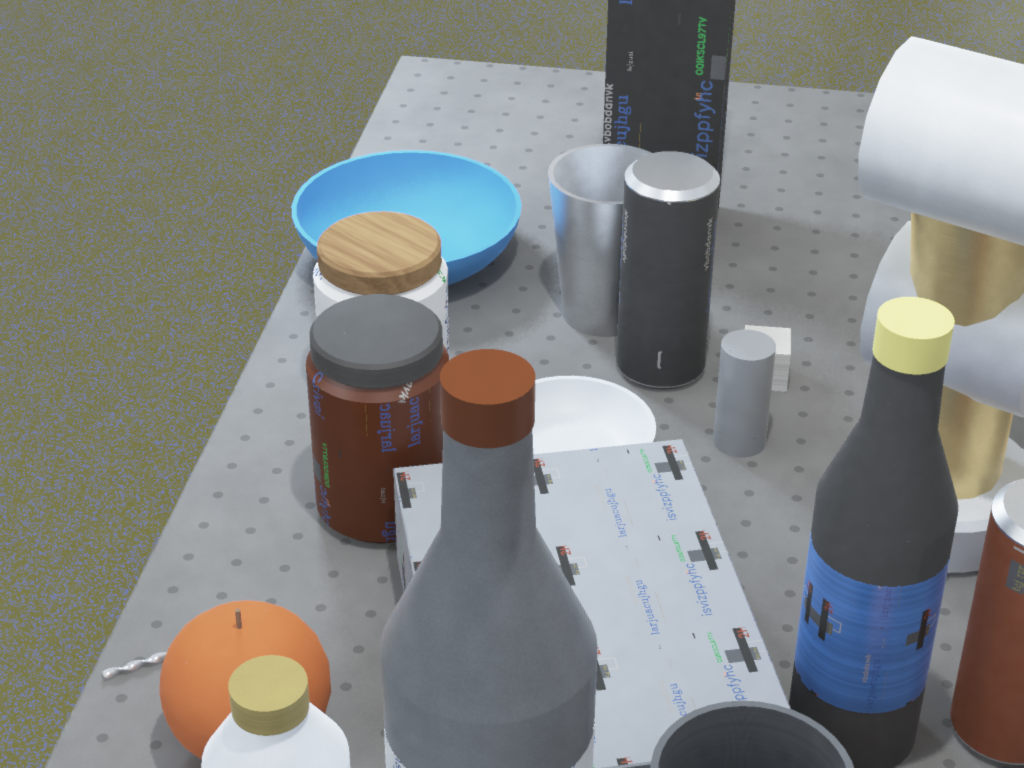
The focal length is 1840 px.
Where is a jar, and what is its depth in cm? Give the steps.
Position in the image: (372, 407)
Opposite edges: (377, 294), (377, 542)
Apparent span = 542 - 294 = 248 px
Actual span ≈ 12.9 cm
Depth = focal length × actual span / apparent span = 1840 × 12.9 / 248 = 95.7 cm
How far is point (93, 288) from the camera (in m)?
2.731
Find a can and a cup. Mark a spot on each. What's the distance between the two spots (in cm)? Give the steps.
Can: pixel (666, 268), depth ≈ 103.0 cm
Cup: pixel (590, 232), depth ≈ 107.7 cm
Gap across the image ≈ 4.7 cm
Depth gap = 107.7 - 103.0 = 4.7 cm
Distance = √(gap across the image² + depth gap²) = √(4.7² + 4.7²) = 6.6 cm
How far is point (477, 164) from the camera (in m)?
1.218
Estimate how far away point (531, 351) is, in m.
1.115
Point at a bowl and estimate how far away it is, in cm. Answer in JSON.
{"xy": [422, 192], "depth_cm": 123.5}
